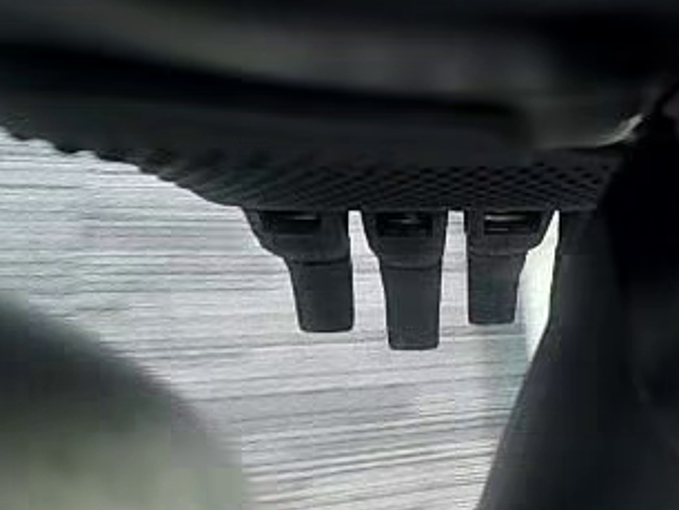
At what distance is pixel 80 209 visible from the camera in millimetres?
640

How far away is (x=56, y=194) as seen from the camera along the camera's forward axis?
0.64 meters

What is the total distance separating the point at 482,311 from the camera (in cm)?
14.8

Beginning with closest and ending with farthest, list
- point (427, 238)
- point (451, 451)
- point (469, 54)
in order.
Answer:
1. point (469, 54)
2. point (427, 238)
3. point (451, 451)

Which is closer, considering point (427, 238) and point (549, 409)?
point (549, 409)

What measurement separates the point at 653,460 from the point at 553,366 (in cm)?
1.9

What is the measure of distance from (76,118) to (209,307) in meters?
0.56

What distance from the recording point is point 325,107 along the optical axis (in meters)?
0.07

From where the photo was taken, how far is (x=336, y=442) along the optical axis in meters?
0.61

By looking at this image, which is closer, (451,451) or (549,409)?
(549,409)

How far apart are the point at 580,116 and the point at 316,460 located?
1.889 ft

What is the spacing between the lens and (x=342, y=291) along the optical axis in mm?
151

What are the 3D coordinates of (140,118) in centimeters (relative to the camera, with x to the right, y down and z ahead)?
(-1.9, -1.3, 7.3)

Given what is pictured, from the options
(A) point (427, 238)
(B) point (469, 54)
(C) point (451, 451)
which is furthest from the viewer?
(C) point (451, 451)

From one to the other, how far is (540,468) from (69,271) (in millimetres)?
598

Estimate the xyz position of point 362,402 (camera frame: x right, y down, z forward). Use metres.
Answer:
(0.022, 0.135, 0.621)

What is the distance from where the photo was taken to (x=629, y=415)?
2.59 inches

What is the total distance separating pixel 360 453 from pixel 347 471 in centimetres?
1.9

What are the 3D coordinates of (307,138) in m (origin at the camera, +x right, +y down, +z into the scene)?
(-0.003, -0.012, 0.073)

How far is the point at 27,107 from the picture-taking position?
0.07m

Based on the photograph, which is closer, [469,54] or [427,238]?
[469,54]

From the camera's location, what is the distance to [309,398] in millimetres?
618
